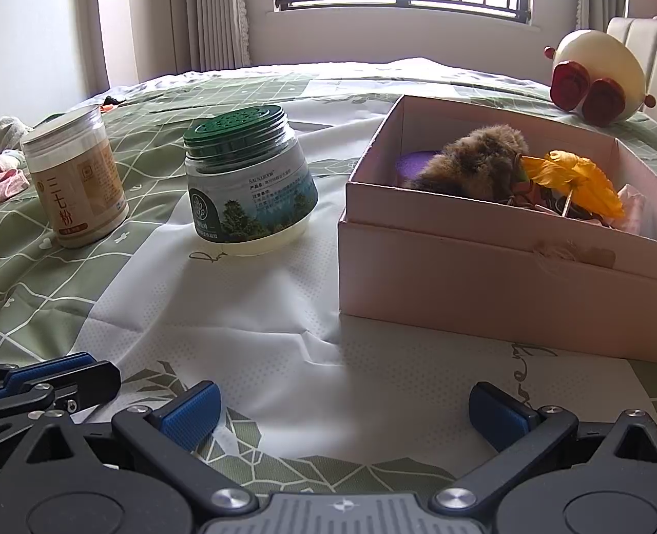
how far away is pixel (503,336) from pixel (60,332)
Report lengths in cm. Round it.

approximately 24 cm

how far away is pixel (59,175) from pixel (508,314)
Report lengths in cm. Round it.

approximately 30 cm

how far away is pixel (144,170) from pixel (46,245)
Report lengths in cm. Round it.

approximately 13 cm

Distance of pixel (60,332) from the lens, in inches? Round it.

approximately 7 in

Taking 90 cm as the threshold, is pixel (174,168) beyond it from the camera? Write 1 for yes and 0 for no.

0

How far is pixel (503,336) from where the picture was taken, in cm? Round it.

approximately 16 cm

